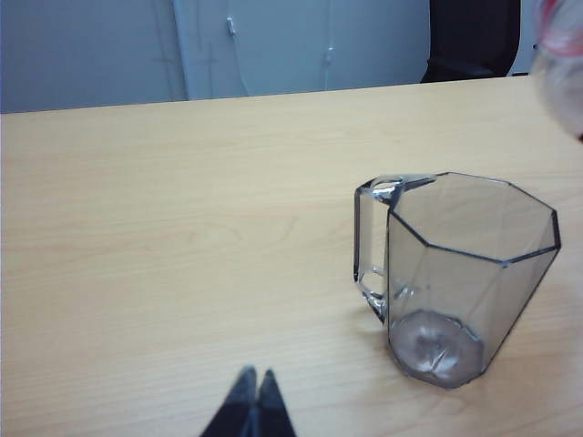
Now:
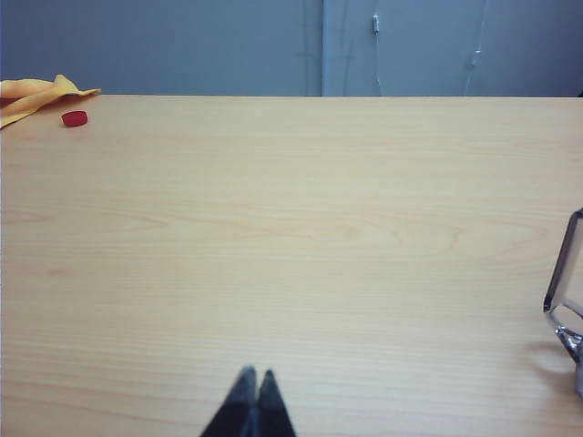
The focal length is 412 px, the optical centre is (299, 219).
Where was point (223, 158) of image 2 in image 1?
[53, 179]
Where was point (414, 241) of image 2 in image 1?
[254, 235]
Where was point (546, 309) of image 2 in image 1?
[356, 279]
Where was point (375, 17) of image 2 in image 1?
[229, 19]
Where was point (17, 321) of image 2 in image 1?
out of view
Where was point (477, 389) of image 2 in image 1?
[303, 363]
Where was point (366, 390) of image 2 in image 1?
[198, 391]
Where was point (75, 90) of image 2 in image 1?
out of view
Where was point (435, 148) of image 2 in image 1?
[277, 144]
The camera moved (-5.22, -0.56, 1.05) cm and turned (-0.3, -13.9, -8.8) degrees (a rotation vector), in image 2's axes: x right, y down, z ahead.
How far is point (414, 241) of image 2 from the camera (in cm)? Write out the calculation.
Match in image 1: (254, 235)
Lens distortion: small
With the camera's turn undone = (254, 235) rotated by (0.3, 13.9, 8.8) degrees = (352, 233)
Disparity in x = 352 - 414 = -62 px
Pixels from centre = 352 - 299 = 53 px
Depth = (focal length * move right - pixels from centre * move ahead) / disparity = (412 * (-5.22) - 53 * 1.05) / (-62) = (-2150.64 - 55.65) / (-62) = -2206.29 / (-62) = 35.6 cm
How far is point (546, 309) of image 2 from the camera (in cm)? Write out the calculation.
Match in image 1: (356, 279)
Lens distortion: small
With the camera's turn undone = (356, 279) rotated by (0.3, 13.9, 8.8) degrees = (452, 297)
Disparity in x = 452 - 546 = -94 px
Pixels from centre = 452 - 299 = 153 px
Depth = (focal length * move right - pixels from centre * move ahead) / disparity = (412 * (-5.22) - 153 * 1.05) / (-94) = (-2150.64 - 160.65) / (-94) = -2311.29 / (-94) = 24.6 cm
